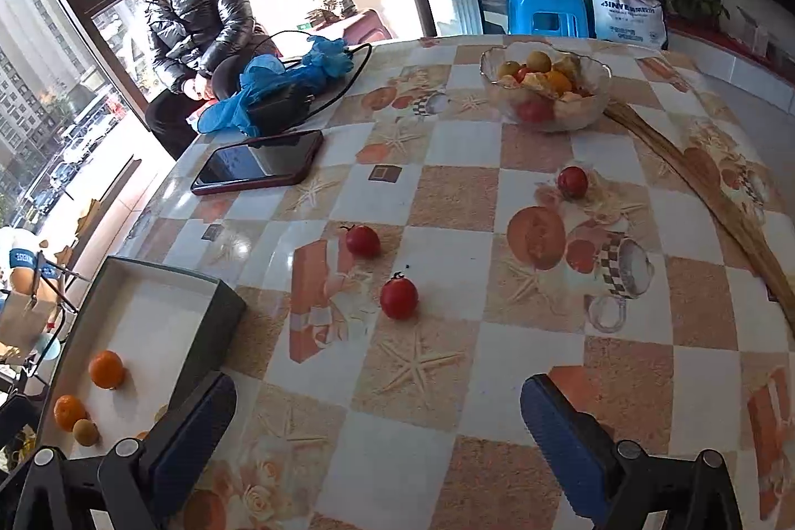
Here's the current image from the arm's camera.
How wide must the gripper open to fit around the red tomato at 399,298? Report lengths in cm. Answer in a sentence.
In reality, the red tomato at 399,298 is 2.3 centimetres wide.
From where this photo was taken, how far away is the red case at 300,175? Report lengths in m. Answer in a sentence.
From the viewpoint of this photo, the red case at 300,175 is 0.304 metres away.
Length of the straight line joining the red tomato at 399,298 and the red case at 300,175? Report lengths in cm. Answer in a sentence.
The red case at 300,175 lies at a distance from the red tomato at 399,298 of about 17.4 centimetres.
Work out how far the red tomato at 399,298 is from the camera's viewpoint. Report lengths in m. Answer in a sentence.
Relative to the camera, the red tomato at 399,298 sits at a depth of 0.195 metres.
